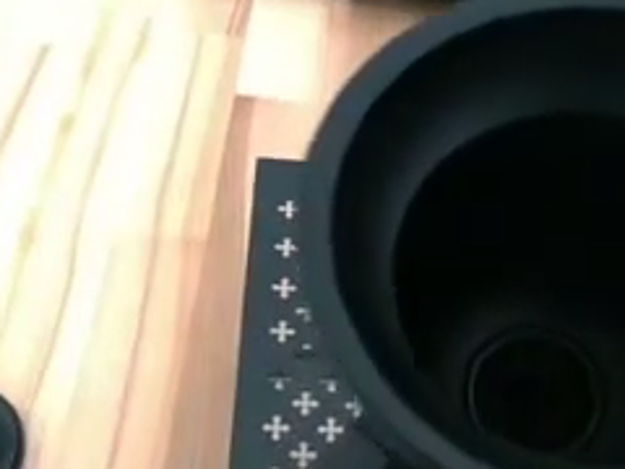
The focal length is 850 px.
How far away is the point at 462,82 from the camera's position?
0.077m

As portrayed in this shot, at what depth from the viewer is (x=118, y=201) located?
466mm

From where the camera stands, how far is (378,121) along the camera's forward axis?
0.072 metres

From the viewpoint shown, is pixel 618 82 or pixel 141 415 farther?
pixel 141 415

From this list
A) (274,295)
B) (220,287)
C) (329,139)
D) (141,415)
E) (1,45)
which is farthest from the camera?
(1,45)

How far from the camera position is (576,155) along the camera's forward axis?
0.088 meters

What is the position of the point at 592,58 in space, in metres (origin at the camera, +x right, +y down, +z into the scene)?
(0.026, -0.016, 0.076)

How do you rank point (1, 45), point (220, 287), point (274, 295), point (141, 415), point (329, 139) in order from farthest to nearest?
point (1, 45), point (220, 287), point (141, 415), point (274, 295), point (329, 139)

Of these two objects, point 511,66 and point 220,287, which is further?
point 220,287

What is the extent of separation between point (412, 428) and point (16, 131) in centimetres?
46.6

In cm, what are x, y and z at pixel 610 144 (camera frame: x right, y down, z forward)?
(3.1, -0.9, 8.5)

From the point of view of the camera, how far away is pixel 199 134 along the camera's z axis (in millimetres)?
500

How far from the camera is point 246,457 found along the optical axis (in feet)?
0.812

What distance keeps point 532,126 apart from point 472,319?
0.034 meters

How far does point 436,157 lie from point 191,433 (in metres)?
0.333

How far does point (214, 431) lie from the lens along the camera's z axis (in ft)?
1.297

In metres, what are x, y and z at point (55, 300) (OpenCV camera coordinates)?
(-0.122, 0.032, 0.430)

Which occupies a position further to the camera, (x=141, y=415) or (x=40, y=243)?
(x=40, y=243)

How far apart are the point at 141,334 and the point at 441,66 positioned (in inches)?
14.37

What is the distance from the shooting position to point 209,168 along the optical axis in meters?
0.485

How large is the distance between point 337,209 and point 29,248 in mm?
403

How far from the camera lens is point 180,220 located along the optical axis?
1.518 ft
